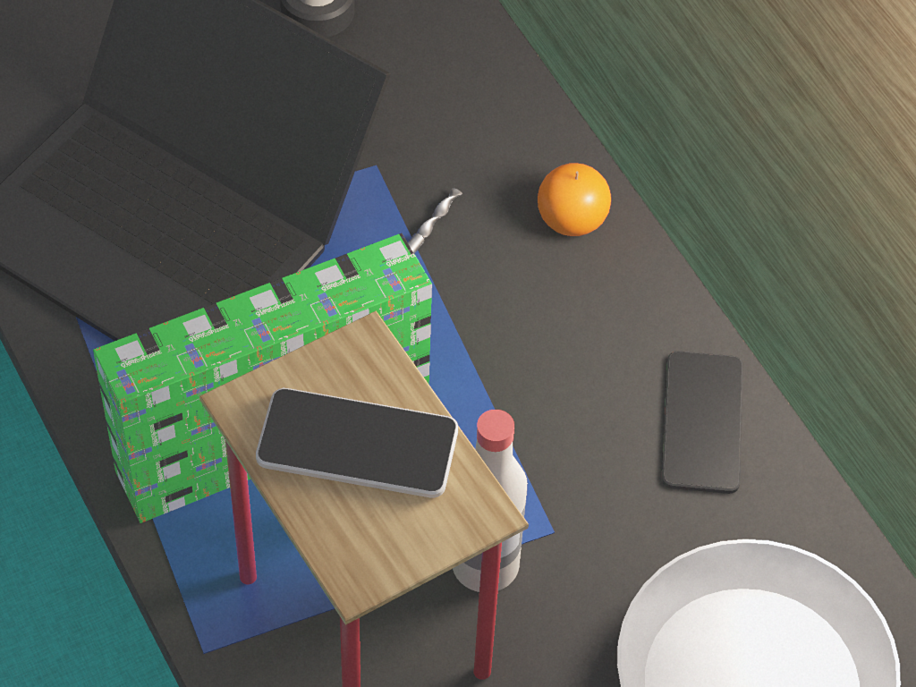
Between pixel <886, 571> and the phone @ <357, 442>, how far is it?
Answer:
It comes to 0.55 metres.
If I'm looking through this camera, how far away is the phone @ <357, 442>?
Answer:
Approximately 1.82 metres.
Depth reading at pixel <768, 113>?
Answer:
I'd estimate 2.47 metres.
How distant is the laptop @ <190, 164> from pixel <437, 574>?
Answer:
0.69 metres
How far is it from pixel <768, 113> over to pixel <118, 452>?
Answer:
0.82 metres
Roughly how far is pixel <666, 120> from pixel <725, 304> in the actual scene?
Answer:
My estimate is 0.23 metres.
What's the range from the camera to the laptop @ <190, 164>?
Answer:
Roughly 2.31 metres.
